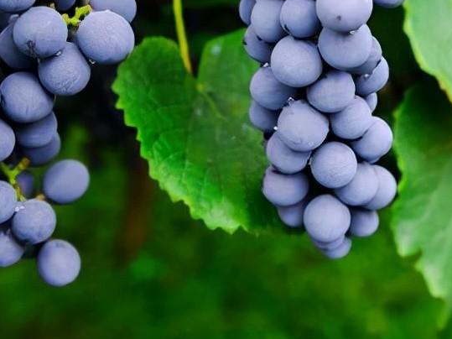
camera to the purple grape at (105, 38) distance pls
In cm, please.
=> The range from the camera to the purple grape at (105, 38) is 28.9 centimetres.
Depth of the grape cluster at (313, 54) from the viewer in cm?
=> The camera is separated from the grape cluster at (313, 54) by 27.4 centimetres.
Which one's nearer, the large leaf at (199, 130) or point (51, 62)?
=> In this photo, of the large leaf at (199, 130) and point (51, 62), the one closer to the camera is point (51, 62).
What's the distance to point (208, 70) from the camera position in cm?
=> The depth of point (208, 70) is 36.4 centimetres.
